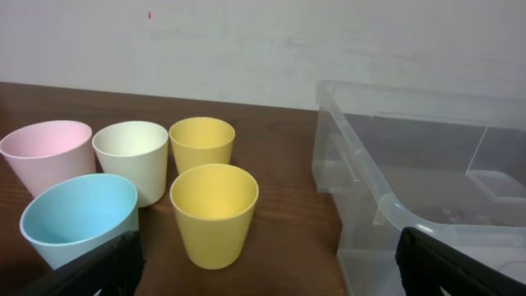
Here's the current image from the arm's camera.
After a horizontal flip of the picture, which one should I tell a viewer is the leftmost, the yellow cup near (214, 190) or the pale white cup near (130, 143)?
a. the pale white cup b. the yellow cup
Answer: b
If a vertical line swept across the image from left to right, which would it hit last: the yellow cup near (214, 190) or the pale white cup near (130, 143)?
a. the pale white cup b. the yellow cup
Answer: b
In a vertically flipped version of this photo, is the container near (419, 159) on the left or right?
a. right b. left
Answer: a
